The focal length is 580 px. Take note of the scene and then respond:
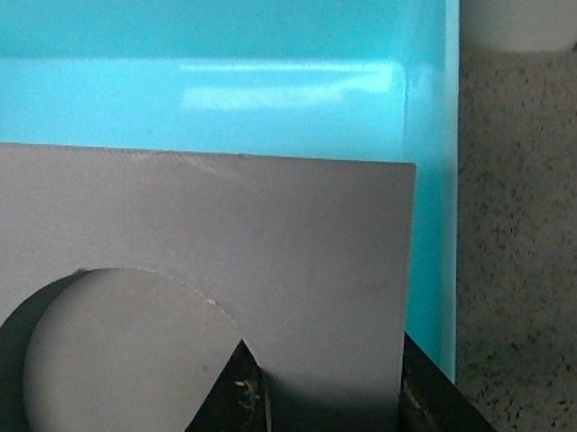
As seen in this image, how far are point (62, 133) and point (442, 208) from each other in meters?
0.222

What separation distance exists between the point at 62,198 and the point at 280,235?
35mm

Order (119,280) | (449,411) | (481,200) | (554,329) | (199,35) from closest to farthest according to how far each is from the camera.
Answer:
1. (449,411)
2. (119,280)
3. (554,329)
4. (481,200)
5. (199,35)

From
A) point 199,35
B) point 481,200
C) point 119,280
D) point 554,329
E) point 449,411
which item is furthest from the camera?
point 199,35

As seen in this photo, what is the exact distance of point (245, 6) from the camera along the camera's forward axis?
0.266 m

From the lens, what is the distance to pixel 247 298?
0.086 m

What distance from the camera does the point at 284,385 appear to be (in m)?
0.085

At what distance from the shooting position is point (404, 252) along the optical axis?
8.3 centimetres

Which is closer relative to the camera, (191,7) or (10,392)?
(10,392)

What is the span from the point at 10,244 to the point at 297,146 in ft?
0.669

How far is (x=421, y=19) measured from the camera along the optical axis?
23.6cm

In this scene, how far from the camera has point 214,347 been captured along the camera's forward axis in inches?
3.87

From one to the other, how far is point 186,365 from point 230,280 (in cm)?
2.3

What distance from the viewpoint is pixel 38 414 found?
0.336ft

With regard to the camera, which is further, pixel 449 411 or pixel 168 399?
pixel 168 399

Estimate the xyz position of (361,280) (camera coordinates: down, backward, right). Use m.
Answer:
(0.009, -0.084, 0.010)

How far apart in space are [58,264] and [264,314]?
0.034 m

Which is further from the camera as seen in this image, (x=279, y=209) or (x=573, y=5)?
(x=573, y=5)

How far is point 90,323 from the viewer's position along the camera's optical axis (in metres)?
0.100

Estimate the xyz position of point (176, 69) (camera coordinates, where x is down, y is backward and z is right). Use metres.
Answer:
(-0.079, -0.308, -0.061)

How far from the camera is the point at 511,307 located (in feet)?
0.812

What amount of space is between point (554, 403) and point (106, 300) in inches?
7.93

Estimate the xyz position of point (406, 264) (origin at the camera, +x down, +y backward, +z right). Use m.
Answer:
(0.007, -0.083, 0.017)
